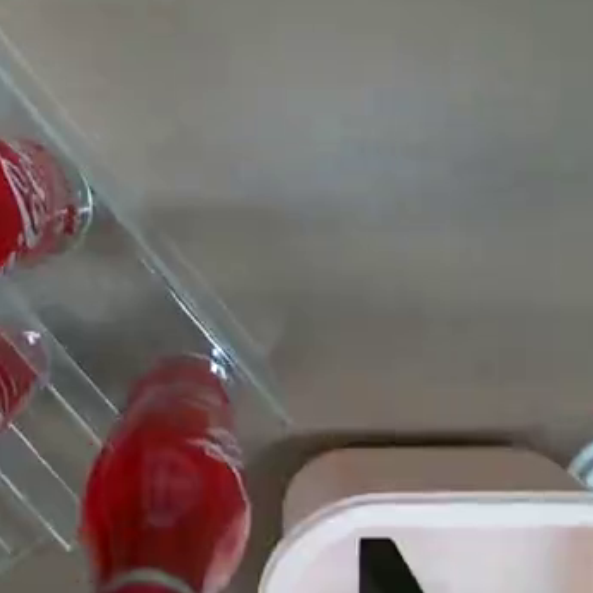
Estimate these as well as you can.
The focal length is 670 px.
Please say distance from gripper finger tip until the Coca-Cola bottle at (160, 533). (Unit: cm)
0.3 cm
